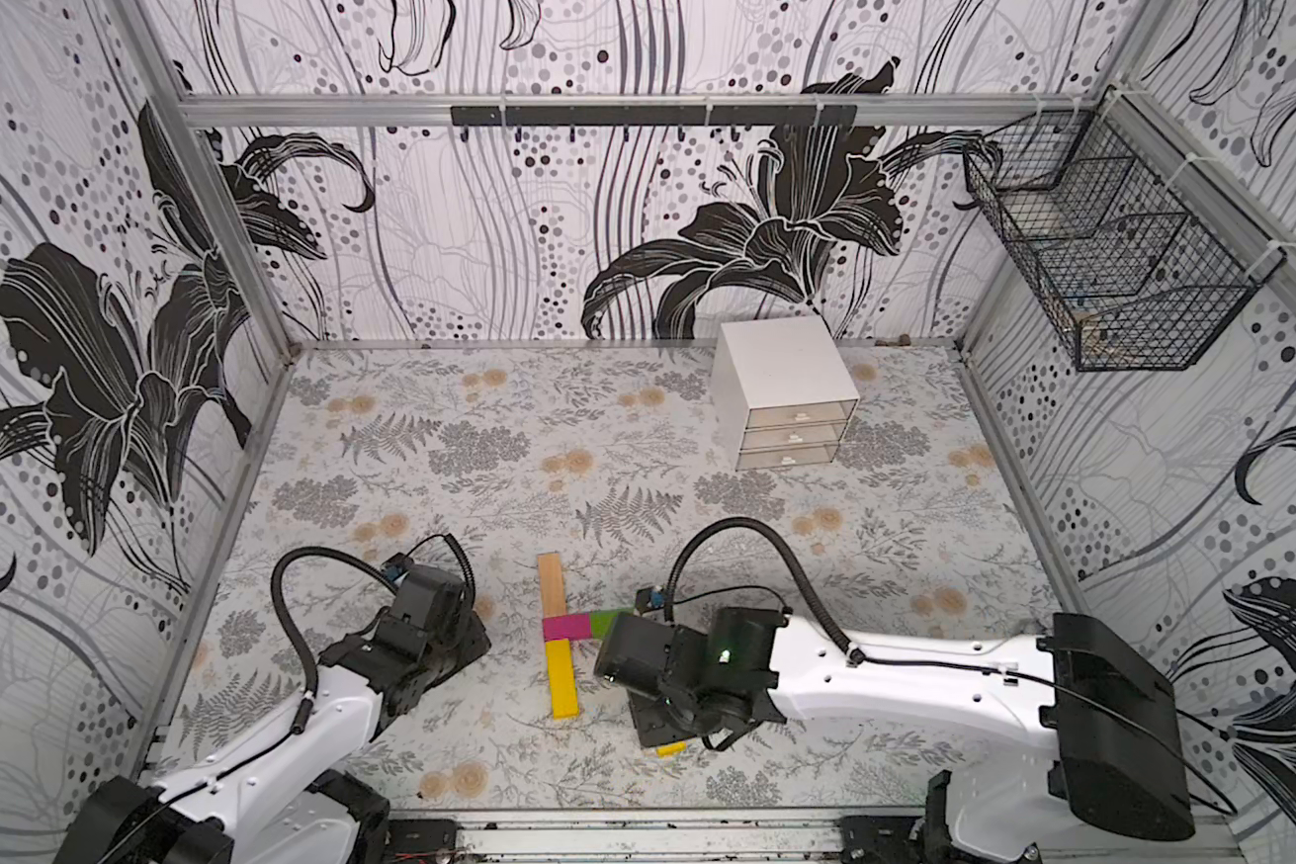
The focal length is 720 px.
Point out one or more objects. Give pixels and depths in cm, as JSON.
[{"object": "wooden building block", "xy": [552, 572], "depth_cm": 95.6}, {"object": "white drawer cabinet", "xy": [785, 391], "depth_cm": 98.1}]
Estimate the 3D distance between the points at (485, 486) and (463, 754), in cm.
36.8
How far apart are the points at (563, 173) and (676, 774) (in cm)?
79.0
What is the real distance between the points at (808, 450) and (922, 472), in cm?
17.4
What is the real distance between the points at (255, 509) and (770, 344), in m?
0.775
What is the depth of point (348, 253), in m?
1.134
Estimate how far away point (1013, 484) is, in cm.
107.9
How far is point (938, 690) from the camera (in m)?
0.466
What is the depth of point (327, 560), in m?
0.767
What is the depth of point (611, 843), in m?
0.767
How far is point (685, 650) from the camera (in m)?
0.604
